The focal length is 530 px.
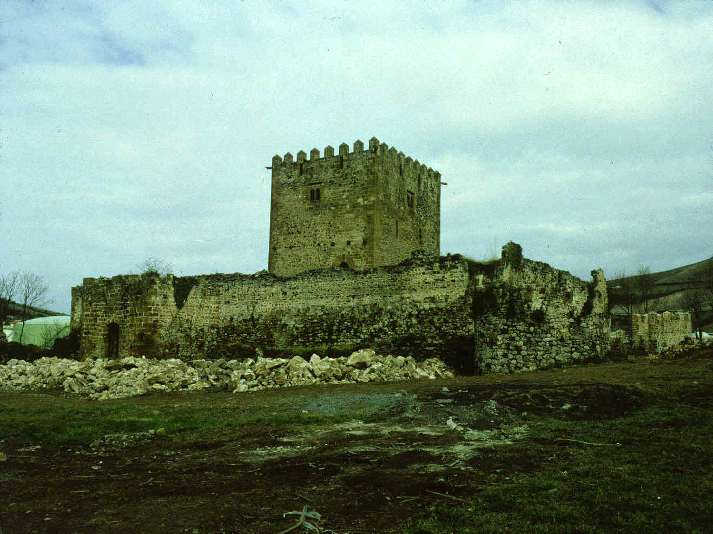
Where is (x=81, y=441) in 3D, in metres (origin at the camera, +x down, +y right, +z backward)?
(2.54, -4.01, -7.78)

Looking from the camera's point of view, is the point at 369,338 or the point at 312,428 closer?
the point at 312,428

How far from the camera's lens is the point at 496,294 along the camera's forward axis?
1405 cm

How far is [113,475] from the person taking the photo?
5.98m

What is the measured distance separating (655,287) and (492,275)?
54102 millimetres

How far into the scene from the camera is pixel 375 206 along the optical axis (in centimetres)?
2373

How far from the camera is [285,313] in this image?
60.2ft

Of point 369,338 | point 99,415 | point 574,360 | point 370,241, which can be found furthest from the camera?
point 370,241

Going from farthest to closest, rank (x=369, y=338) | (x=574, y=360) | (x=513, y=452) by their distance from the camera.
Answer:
(x=369, y=338)
(x=574, y=360)
(x=513, y=452)

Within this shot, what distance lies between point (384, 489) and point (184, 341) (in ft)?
53.2

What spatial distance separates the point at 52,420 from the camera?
9.20m

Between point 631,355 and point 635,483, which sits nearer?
point 635,483

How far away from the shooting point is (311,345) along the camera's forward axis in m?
17.6

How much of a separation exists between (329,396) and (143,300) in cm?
1146

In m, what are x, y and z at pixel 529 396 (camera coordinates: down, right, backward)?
(2.21, 2.96, -9.12)

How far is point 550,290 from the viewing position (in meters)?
14.0

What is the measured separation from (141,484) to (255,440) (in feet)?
6.72

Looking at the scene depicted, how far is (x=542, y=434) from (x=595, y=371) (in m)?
5.78

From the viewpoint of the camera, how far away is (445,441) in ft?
22.1

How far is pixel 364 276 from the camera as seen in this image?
17.1 m

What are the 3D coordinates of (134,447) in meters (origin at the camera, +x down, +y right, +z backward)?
(2.51, -3.09, -7.41)

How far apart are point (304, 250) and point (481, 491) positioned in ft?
68.9

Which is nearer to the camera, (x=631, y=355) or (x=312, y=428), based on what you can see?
(x=312, y=428)
